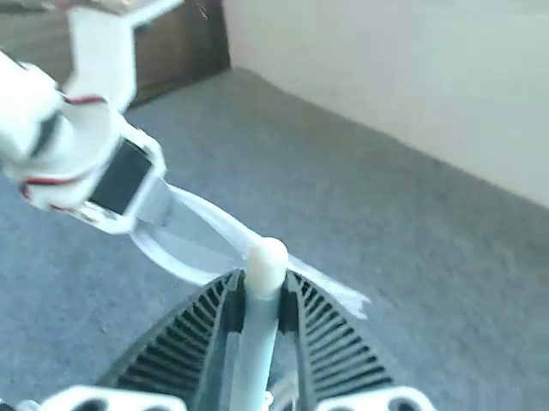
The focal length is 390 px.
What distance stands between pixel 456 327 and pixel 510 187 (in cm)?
23.8

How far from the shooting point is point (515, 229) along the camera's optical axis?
45.8cm

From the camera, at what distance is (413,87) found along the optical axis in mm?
527

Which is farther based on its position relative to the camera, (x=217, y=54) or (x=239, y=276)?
(x=217, y=54)

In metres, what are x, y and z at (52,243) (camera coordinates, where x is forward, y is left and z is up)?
(0.456, 0.272, -0.044)

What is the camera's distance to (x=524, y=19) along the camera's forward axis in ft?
1.28

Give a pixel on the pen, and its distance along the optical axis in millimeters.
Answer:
(264, 260), 120 millimeters

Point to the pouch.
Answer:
(201,227)

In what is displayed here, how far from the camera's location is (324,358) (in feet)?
0.29

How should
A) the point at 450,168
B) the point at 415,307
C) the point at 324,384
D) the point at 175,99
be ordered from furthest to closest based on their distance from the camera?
the point at 175,99, the point at 450,168, the point at 415,307, the point at 324,384

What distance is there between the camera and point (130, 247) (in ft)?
1.48

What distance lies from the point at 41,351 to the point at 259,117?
450 millimetres

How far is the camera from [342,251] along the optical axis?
0.44 meters

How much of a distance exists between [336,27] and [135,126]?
352 mm

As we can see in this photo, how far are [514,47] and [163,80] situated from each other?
550 millimetres

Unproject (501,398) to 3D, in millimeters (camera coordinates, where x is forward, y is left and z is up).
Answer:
(318, -178, -159)

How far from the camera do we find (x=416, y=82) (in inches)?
20.48

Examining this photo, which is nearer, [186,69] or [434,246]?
[434,246]

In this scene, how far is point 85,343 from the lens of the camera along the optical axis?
0.36 m
